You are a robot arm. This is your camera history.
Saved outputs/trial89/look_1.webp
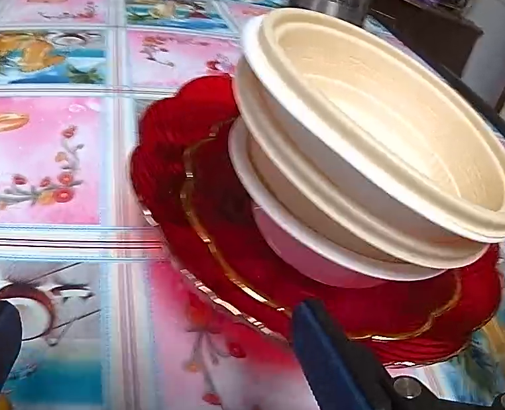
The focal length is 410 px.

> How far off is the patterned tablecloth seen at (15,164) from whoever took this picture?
21.1 cm or so.
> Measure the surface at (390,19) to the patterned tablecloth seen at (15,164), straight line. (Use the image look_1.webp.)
Approximately 154.9 cm.
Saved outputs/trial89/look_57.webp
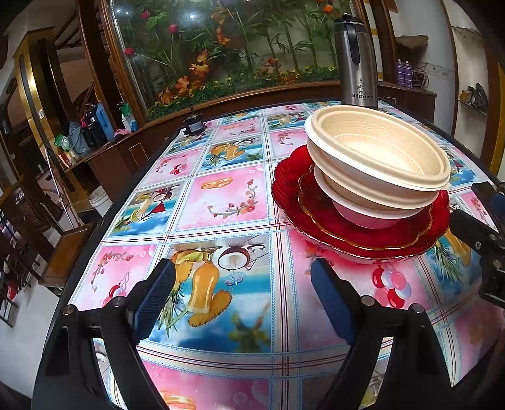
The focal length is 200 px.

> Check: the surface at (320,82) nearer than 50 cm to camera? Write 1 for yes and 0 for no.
0
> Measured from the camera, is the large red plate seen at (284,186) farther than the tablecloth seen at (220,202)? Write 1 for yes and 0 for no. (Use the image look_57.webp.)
0
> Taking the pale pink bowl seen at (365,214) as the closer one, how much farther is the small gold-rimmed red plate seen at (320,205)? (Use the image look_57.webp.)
It's 6.8 cm deeper.
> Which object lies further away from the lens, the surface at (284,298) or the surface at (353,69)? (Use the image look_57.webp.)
It would be the surface at (353,69).
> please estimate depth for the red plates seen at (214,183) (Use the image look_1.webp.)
About 21.1 cm from the camera.
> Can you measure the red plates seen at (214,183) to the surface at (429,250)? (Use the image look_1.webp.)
It comes to 11.5 cm.
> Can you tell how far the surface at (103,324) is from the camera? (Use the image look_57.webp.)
The surface at (103,324) sits about 4.8 cm away.
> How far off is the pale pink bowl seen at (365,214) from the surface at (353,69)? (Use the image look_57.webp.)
~53.1 cm
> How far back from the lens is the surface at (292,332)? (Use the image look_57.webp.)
I'd say 12.9 cm.
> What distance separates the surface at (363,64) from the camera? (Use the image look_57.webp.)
The depth is 39.1 cm.
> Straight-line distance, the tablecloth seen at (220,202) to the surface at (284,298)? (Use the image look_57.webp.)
approx 16.7 cm
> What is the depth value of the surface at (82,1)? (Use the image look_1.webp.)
I'd estimate 44.9 cm.
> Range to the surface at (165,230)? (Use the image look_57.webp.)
Roughly 25.5 cm from the viewpoint.
